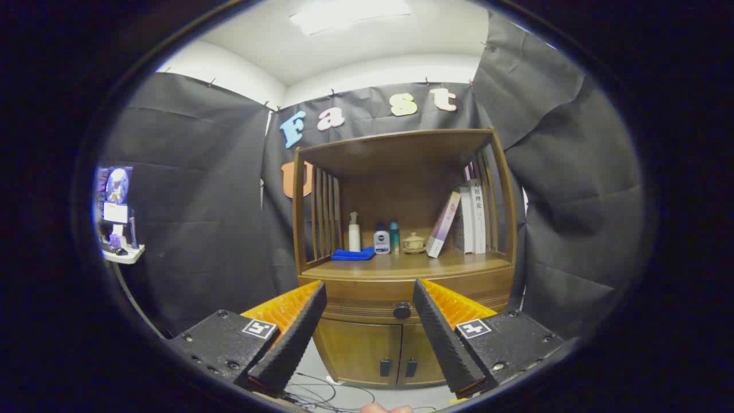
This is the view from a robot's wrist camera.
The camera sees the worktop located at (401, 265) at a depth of 511 mm.
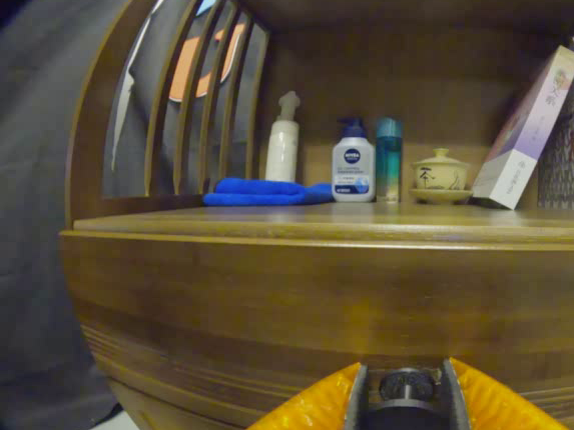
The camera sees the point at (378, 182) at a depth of 460 mm.
